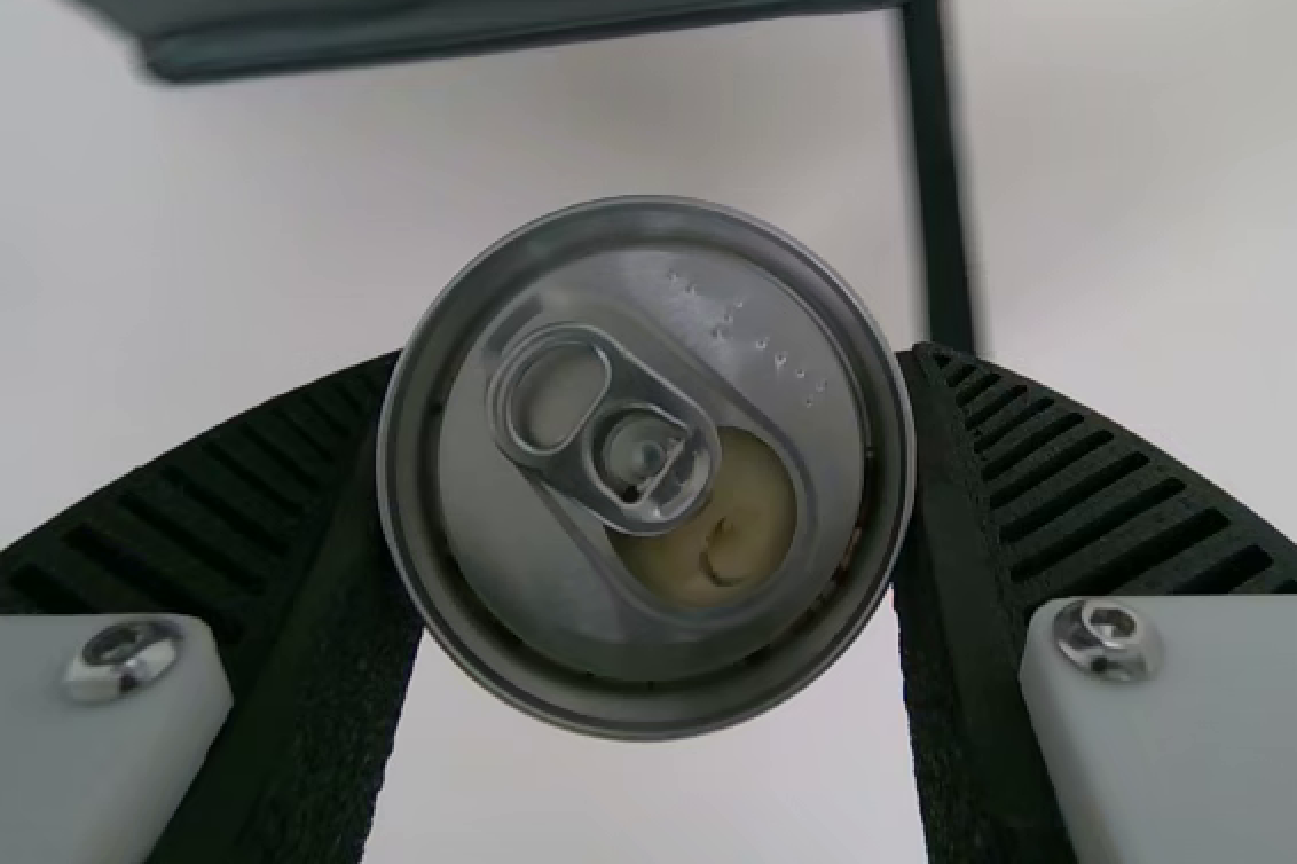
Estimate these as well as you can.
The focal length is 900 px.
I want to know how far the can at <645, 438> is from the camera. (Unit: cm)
About 9 centimeters.
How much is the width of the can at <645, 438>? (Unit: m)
About 0.05 meters.
